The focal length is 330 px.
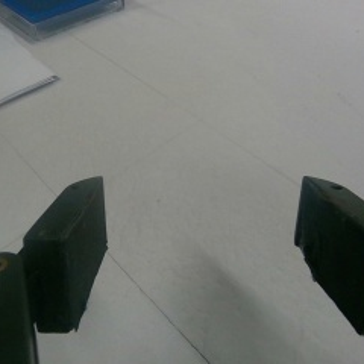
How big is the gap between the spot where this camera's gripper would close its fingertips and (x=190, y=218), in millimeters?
42

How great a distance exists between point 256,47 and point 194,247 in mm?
179

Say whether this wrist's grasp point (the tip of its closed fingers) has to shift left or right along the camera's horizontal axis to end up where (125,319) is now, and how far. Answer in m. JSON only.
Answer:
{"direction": "left", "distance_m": 0.027}

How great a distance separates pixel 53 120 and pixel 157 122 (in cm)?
6.1

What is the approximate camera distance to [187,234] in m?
0.15

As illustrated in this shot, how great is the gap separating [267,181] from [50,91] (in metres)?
0.14

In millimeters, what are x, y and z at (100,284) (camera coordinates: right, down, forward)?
(-33, 41, 132)

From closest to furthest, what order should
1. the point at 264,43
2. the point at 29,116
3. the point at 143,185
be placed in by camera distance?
the point at 143,185 → the point at 29,116 → the point at 264,43

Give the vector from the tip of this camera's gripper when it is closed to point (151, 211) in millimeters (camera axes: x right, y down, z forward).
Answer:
(-20, 5, 42)

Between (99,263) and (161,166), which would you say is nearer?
(99,263)

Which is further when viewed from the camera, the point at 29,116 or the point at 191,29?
the point at 191,29

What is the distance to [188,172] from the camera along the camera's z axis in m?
0.17

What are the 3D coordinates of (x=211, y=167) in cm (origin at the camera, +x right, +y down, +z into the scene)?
(1.5, -0.8, 17.4)

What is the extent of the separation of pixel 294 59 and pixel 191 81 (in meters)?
0.08

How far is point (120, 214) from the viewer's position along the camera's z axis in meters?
0.15

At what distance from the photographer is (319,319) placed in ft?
0.42

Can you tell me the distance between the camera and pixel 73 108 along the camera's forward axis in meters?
0.20

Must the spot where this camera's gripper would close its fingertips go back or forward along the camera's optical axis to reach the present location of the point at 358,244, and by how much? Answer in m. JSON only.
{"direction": "back", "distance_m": 0.040}

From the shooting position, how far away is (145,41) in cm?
25.1

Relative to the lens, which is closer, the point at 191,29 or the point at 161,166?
the point at 161,166

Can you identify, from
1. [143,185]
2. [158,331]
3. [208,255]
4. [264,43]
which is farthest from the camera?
[264,43]

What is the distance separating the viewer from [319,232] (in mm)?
88

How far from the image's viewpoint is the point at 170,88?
21.5 centimetres

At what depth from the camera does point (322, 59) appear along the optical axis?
9.72 inches

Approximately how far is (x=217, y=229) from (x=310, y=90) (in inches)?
5.12

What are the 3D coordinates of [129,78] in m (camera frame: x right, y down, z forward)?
(-0.035, -0.070, 0.220)

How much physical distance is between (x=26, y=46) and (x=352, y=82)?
236 mm
